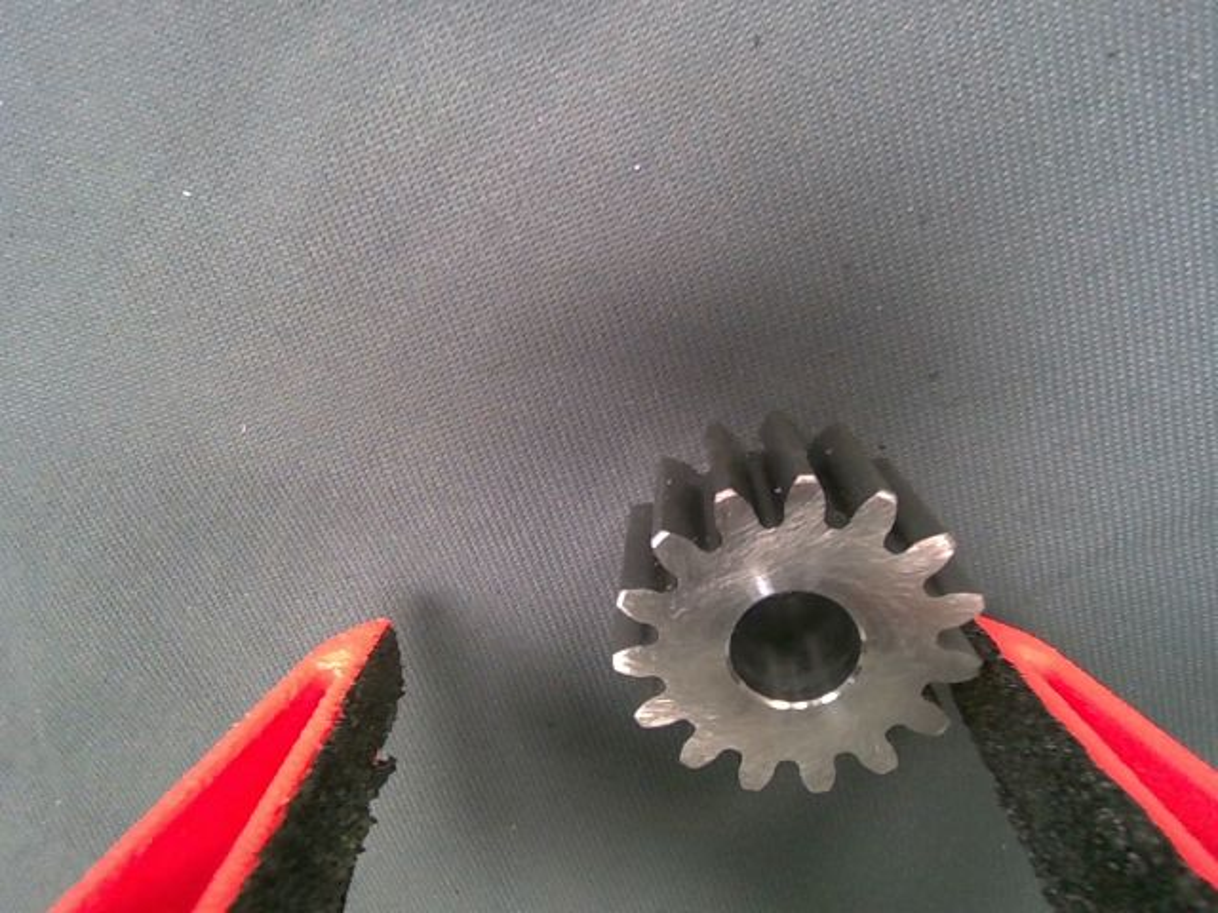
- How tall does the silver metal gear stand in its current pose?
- 3 cm.
